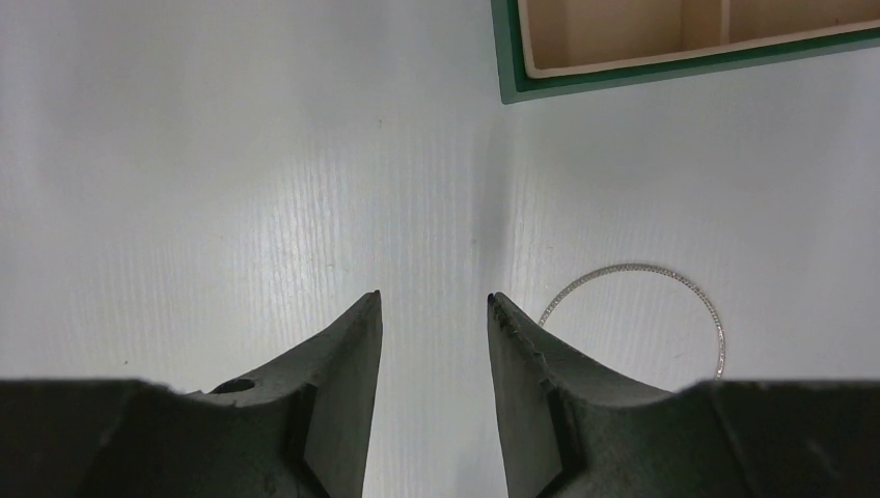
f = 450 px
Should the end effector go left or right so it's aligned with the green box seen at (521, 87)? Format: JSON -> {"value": "right"}
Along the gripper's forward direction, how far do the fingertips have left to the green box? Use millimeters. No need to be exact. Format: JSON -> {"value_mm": 63}
